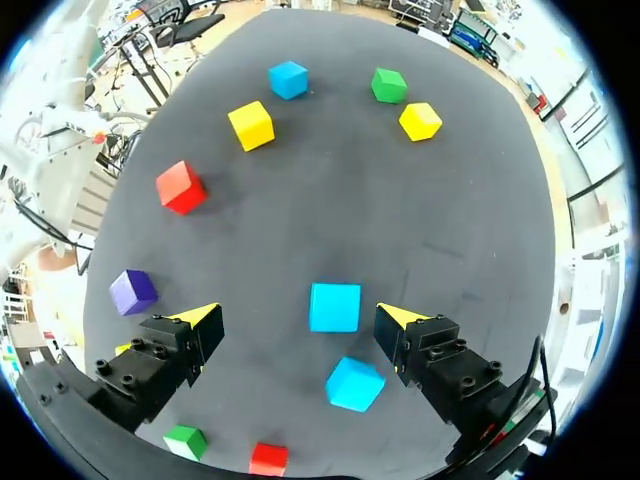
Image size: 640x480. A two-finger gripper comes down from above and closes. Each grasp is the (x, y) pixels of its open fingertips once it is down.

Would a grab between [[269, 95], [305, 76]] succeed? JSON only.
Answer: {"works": true}

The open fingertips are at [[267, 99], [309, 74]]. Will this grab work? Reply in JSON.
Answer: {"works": true}

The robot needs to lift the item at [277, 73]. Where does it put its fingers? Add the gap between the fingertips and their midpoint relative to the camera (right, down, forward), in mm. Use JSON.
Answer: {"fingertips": [[266, 97], [309, 74]], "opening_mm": 63, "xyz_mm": [-20, -163, 191]}

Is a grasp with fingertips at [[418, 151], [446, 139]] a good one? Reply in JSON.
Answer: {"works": false, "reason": "slips"}

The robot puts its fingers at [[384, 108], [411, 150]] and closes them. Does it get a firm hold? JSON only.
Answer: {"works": false, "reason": "misses"}

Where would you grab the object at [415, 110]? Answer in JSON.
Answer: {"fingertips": [[404, 140], [443, 130]]}

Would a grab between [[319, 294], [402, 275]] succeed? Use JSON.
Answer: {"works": false, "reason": "finger_hits_object"}

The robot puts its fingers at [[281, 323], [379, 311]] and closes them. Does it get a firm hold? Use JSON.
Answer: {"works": true}

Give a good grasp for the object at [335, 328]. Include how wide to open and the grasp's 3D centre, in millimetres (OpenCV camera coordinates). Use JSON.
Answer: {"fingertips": [[295, 303], [367, 303]], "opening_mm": 53, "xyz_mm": [19, 51, 146]}

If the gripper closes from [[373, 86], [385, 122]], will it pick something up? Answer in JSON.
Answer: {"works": false, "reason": "finger_hits_object"}

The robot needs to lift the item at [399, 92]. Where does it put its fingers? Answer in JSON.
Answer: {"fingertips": [[358, 93], [415, 97]]}

